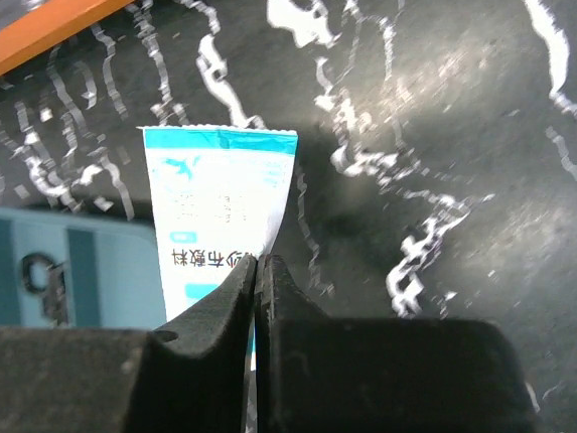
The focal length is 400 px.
the spot at pixel [243, 82] distance from lens: 20.8 cm
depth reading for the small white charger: Not in view
distance from camera to the teal-and-white sachet: 14.9 cm
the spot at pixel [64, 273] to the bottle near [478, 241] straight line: Bottle not visible
depth to the spot at pixel [93, 23]: 22.5 cm
